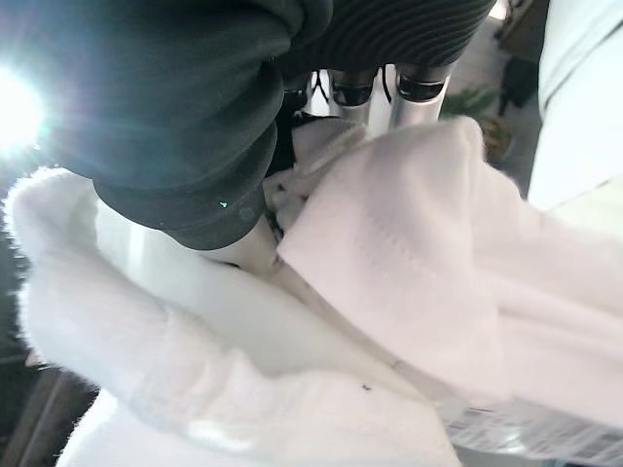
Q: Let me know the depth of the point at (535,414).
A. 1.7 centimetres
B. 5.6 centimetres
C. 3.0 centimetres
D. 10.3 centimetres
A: D
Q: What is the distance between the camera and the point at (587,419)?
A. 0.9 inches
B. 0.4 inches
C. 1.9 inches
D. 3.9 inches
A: D
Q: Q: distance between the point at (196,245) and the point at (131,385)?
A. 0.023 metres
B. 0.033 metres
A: B
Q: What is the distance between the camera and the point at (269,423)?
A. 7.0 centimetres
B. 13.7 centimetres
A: A
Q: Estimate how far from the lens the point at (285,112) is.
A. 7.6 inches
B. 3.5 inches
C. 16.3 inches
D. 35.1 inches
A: B
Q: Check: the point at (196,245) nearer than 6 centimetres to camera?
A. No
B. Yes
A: A
